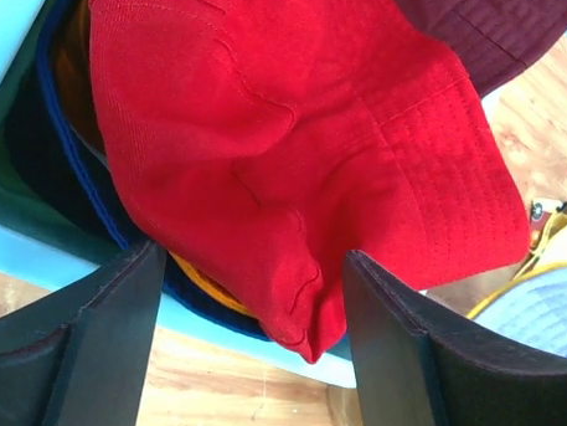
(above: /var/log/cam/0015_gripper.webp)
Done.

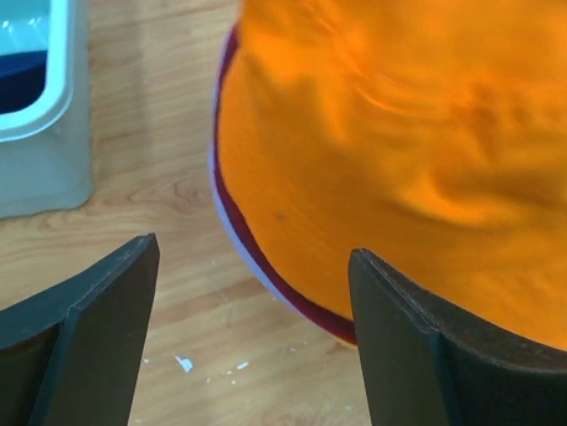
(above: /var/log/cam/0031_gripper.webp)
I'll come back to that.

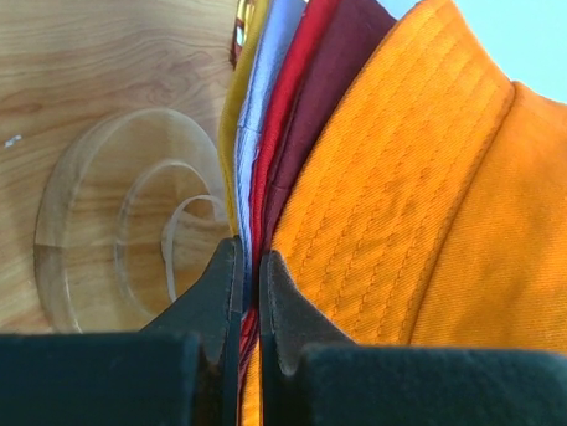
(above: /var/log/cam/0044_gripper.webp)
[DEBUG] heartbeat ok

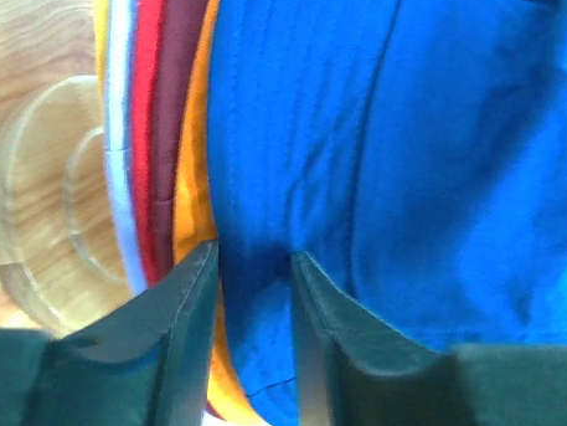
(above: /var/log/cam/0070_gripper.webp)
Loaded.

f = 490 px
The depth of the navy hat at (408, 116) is 0.144m.
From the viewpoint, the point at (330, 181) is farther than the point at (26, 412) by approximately 0.110m.
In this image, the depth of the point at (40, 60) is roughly 0.263m.
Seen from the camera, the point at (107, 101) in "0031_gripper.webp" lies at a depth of 0.458m.
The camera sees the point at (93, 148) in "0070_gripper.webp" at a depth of 0.269m.
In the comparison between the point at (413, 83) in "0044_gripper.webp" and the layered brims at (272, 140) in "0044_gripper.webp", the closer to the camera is the layered brims at (272, 140) in "0044_gripper.webp".
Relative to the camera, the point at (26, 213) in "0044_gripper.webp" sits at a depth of 0.220m.
